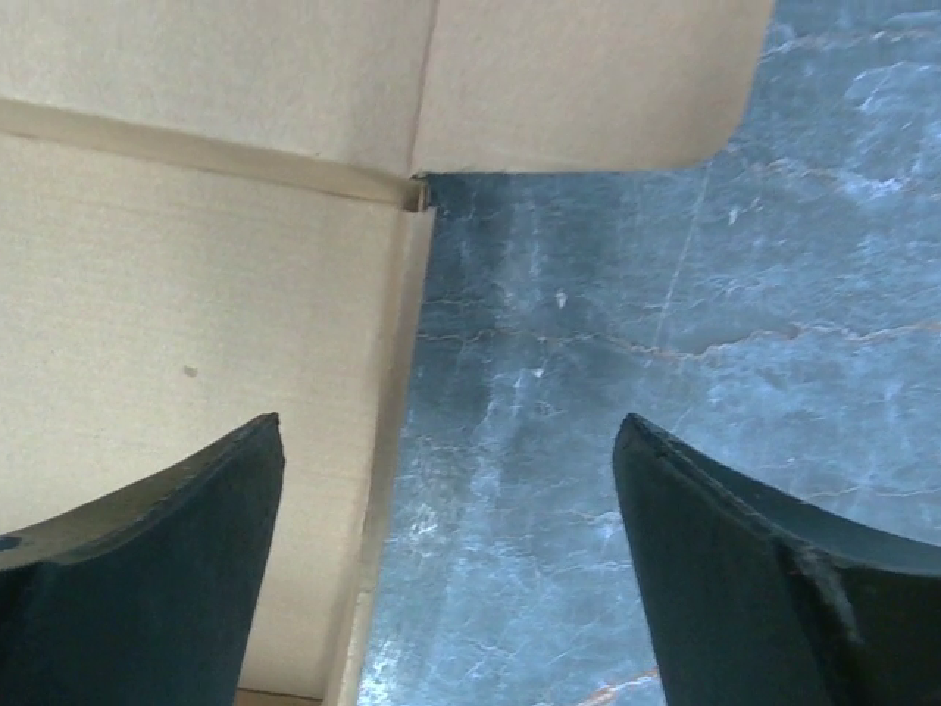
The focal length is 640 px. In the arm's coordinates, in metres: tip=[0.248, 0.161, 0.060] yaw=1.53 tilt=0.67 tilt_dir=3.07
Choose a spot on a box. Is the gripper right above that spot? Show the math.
Box: pixel (134, 221)
Spot straight below the gripper: (444, 372)
Error right in the picture ≈ -0.092 m
Error up in the picture ≈ 0.046 m
Picture right, in the arm's axes = (cos(yaw), sin(yaw)) = (cos(1.53), sin(1.53)) = (0.041, 0.999)
Picture up, in the arm's axes = (-sin(yaw), cos(yaw)) = (-0.999, 0.041)
Move = error right * picture right + error up * picture up = -0.092 * (0.041, 0.999) + 0.046 * (-0.999, 0.041) = (-0.050, -0.090) m
Target = tip + move = (0.248, 0.161) + (-0.050, -0.090) = (0.198, 0.071) m
Length of the move = sqrt((-0.050)^2 + (-0.090)^2) = 0.103 m
Lined up (within 0.02 m)? 0.103 >= 0.02, so no
